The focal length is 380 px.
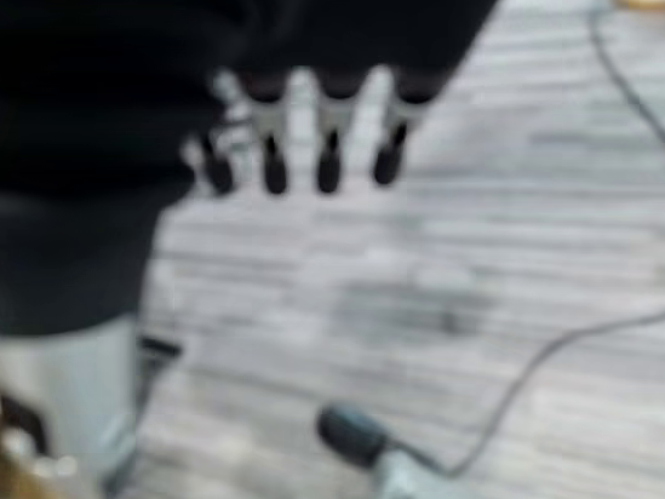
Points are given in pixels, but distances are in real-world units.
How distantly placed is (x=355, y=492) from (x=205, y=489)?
9.68 inches

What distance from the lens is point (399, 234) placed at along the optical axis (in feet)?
2.305

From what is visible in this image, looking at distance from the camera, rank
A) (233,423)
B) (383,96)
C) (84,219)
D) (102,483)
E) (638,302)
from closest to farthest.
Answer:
(84,219) → (102,483) → (638,302) → (233,423) → (383,96)

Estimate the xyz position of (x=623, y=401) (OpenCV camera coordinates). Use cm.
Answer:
(38.4, 20.2, 52.4)

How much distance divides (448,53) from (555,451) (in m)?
0.583

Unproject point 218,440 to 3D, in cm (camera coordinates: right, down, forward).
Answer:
(-19.2, 32.1, 62.9)

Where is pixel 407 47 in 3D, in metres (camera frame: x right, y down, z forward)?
(0.020, -0.054, 0.105)

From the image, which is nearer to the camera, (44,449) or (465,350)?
(44,449)

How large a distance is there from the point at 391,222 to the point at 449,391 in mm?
304

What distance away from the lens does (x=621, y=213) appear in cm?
62.3

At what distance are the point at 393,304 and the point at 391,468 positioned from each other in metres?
0.350

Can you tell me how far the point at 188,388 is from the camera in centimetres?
68.1

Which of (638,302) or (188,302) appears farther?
(188,302)

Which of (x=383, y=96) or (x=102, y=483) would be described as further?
(x=383, y=96)

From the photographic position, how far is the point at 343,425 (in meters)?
0.578

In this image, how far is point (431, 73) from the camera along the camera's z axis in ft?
0.376

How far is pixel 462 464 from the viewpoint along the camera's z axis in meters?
0.536

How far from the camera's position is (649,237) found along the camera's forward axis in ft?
1.966

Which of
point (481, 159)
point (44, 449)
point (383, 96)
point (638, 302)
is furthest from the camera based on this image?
point (383, 96)

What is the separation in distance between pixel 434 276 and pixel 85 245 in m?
0.619

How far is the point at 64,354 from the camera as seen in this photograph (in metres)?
0.099

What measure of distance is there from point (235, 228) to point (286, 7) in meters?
0.718

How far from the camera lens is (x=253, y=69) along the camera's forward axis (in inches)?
4.47
